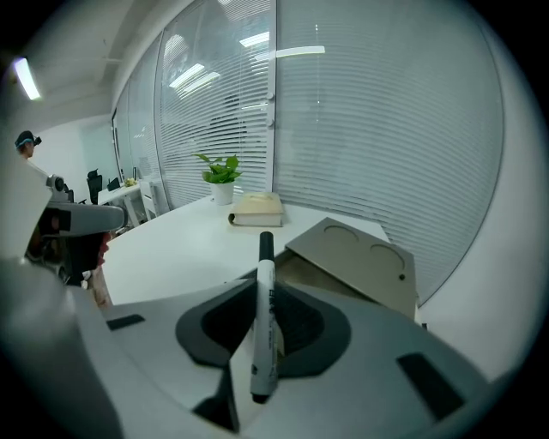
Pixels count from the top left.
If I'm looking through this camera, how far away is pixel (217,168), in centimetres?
47.9
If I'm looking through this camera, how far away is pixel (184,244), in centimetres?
29.4
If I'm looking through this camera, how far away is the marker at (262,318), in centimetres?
9.3
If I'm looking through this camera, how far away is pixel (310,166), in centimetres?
46.6
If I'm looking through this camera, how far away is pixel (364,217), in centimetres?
45.0
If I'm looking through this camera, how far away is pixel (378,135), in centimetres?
31.5
